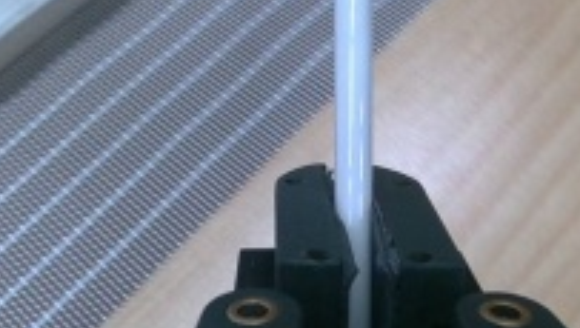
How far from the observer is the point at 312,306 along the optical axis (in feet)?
0.265

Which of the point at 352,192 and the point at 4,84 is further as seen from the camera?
the point at 4,84

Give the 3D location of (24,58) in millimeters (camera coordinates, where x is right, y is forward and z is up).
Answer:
(-85, 204, 33)

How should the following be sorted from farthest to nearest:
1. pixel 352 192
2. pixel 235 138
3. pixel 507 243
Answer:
pixel 235 138 → pixel 507 243 → pixel 352 192

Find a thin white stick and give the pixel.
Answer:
[355, 58]

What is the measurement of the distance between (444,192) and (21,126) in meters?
0.128

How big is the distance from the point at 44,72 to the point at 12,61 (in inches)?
0.41

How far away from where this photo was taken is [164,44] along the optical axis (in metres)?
0.204

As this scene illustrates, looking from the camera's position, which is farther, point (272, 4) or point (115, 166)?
point (272, 4)

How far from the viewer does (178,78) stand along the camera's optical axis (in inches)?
7.75

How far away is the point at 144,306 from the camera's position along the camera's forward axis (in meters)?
0.162

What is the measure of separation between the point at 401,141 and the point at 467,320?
0.112 meters

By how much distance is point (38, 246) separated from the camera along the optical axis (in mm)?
172

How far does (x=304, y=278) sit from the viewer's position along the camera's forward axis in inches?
3.17

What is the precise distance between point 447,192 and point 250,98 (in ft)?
0.214

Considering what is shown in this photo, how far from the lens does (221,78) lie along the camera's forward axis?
19.6 centimetres

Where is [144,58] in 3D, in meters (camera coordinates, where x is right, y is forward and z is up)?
(-0.046, 0.201, 0.033)

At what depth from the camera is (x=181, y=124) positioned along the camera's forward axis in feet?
0.619
